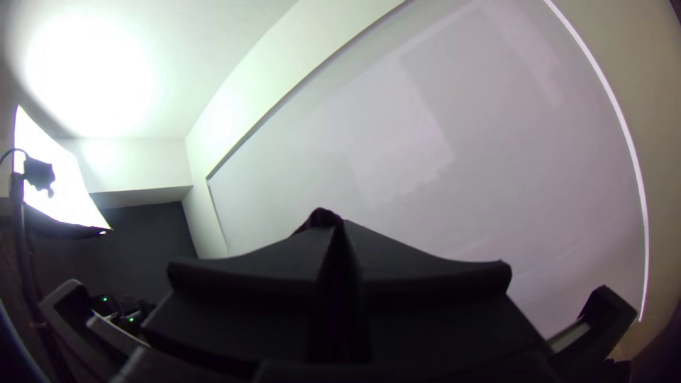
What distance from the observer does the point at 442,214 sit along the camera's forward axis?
678mm

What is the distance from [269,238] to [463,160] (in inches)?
34.46

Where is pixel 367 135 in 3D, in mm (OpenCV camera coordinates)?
(85, -88, 793)

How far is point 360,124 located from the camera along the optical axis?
2.642 feet

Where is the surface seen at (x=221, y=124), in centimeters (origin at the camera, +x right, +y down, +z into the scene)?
(-65.2, -20.9, 121.0)

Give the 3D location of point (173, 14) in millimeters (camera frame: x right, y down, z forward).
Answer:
(-674, -596, 668)

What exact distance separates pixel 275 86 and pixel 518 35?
941 millimetres

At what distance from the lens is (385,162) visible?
76.5cm

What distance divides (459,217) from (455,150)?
198mm

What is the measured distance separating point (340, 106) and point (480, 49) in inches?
20.19

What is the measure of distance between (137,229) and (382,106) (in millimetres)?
1820

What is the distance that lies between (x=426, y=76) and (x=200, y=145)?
134.5 cm

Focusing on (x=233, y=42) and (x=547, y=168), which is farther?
(x=233, y=42)

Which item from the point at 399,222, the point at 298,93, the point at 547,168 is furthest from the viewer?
the point at 298,93

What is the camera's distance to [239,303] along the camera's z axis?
0.04 m

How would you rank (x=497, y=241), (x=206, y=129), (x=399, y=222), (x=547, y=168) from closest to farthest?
(x=547, y=168)
(x=497, y=241)
(x=399, y=222)
(x=206, y=129)

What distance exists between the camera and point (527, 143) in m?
0.54

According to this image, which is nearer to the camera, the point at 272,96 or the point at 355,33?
the point at 355,33

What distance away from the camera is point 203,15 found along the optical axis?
0.76 m

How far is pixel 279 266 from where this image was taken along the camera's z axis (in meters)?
0.05

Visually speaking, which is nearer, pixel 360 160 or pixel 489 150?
pixel 489 150

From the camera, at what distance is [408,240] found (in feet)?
2.41

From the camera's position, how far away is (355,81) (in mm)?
811
